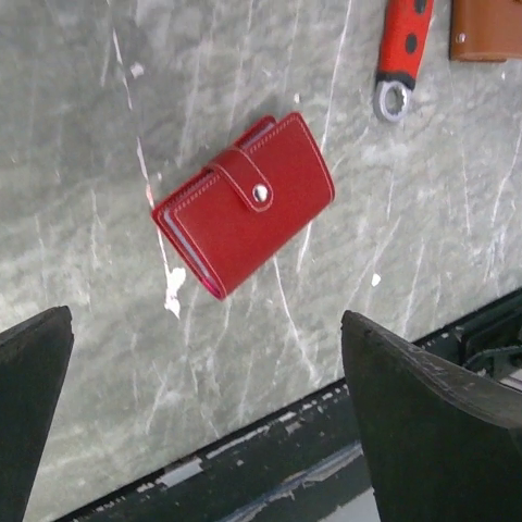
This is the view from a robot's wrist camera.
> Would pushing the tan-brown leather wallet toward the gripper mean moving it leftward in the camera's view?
yes
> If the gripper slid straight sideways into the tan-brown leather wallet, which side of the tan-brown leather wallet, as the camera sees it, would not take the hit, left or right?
right
